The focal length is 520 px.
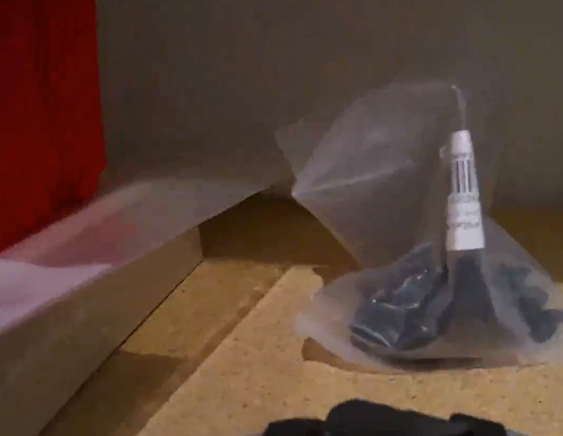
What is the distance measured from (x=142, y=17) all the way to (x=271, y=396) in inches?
10.16

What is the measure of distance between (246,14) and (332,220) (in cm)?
19.0

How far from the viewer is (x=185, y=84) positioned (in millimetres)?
331

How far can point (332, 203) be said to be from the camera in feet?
0.50

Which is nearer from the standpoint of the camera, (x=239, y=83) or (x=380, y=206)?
(x=380, y=206)

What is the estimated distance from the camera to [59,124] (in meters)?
0.17

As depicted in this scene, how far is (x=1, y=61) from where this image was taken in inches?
5.52

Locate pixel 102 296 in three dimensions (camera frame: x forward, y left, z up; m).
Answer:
(0.169, 0.057, -0.024)

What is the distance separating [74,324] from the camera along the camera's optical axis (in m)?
0.16

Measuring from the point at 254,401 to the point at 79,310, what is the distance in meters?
0.06

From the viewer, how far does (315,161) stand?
151 mm

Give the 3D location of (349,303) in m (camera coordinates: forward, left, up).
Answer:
(0.157, -0.020, -0.025)

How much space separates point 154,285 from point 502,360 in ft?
0.42

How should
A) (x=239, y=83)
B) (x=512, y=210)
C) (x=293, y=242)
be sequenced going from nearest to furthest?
(x=293, y=242)
(x=512, y=210)
(x=239, y=83)

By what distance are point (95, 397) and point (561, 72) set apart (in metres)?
0.26

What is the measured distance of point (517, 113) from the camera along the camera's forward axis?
272mm

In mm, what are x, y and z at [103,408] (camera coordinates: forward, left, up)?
(150, 53, -54)

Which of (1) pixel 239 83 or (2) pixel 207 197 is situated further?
(1) pixel 239 83

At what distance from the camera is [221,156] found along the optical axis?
1.121ft

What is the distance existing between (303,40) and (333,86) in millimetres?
30

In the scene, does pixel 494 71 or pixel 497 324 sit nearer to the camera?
pixel 497 324

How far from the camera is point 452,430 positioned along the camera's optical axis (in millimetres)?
100

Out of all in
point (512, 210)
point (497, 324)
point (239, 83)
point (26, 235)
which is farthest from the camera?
point (239, 83)
